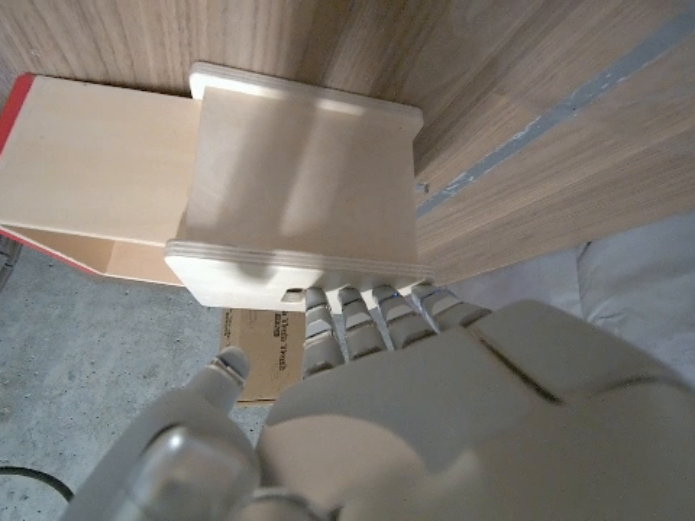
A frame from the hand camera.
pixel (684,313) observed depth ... 364 millimeters
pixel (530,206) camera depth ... 273 millimeters
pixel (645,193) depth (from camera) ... 256 millimeters
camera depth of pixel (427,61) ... 159 millimeters
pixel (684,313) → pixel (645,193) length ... 197 millimeters
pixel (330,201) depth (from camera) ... 152 millimeters
